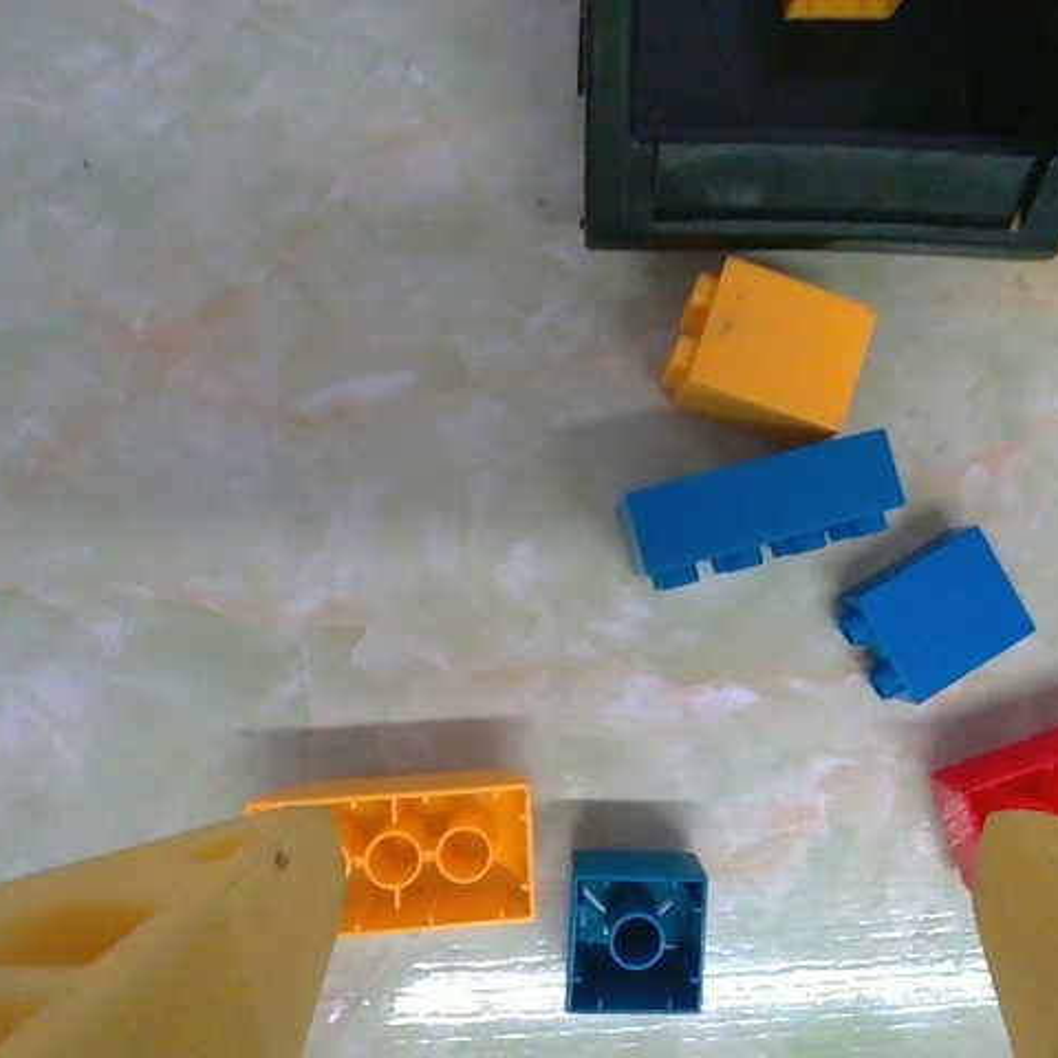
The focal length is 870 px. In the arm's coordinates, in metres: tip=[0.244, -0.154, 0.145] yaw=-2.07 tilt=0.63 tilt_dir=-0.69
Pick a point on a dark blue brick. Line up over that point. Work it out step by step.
Dark blue brick: at (638, 933)
Where the gripper would land: (591, 696)
Error right in the picture ~ 0.011 m
Error up in the picture ~ -0.056 m
Picture right, in the arm's axes = (cos(yaw), sin(yaw)) = (cos(-2.07), sin(-2.07)) = (-0.479, -0.878)
Picture up, in the arm's axes = (-sin(yaw), cos(yaw)) = (0.878, -0.479)
Move = error right * picture right + error up * picture up = 0.011 * (-0.479, -0.878) + (-0.056) * (0.878, -0.479) = (-0.054, 0.017) m
Goal = tip + move = (0.244, -0.154) + (-0.054, 0.017) = (0.190, -0.137) m
Length of the move = sqrt((-0.054)**2 + 0.017**2) = 0.057 m
Lined up before the move (within 0.02 m)? 0.057 >= 0.02, so no
